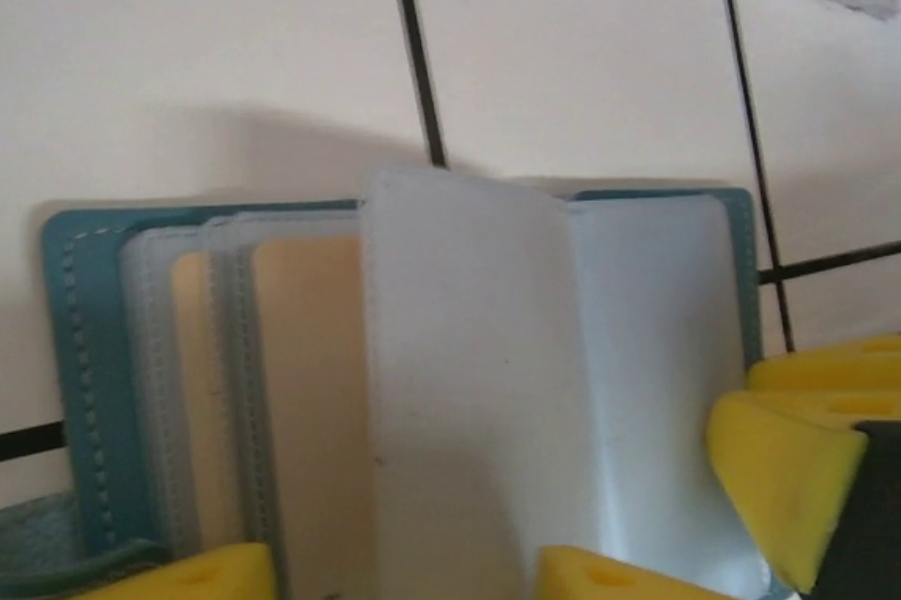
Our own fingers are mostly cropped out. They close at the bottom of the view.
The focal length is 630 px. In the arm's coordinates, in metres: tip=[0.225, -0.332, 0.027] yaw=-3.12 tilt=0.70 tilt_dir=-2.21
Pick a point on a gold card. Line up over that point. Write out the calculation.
Gold card: pixel (311, 422)
Going straight down, the gripper lands at: (401, 573)
Offset right in the picture ≈ -0.013 m
Offset up in the picture ≈ 0.022 m
Picture right, in the arm's axes = (cos(yaw), sin(yaw)) = (cos(-3.12), sin(-3.12)) = (-1.000, -0.022)
Picture up, in the arm's axes = (-sin(yaw), cos(yaw)) = (0.022, -1.000)
Move = offset right * picture right + offset up * picture up = -0.013 * (-1.000, -0.022) + 0.022 * (0.022, -1.000) = (0.013, -0.022) m
New position = tip + move = (0.225, -0.332) + (0.013, -0.022) = (0.238, -0.354) m
Length of the move = sqrt(0.013^2 + (-0.022)^2) = 0.026 m
Lined up to begin with (within 0.02 m)? 0.026 >= 0.02, so no
